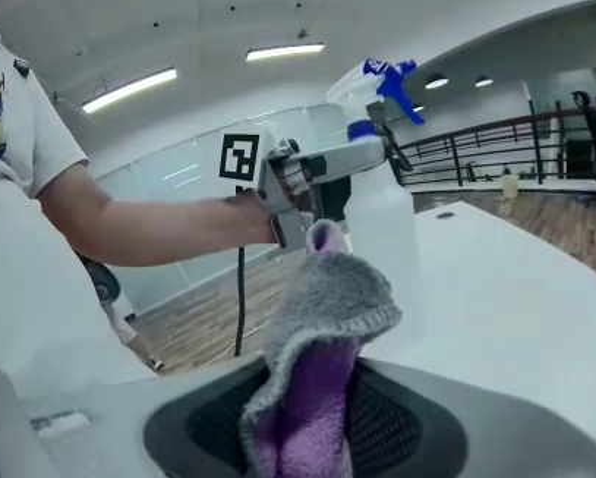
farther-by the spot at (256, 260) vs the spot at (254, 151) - 3.3 m
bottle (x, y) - (384, 169)
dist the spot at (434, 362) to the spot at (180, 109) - 4.1 m
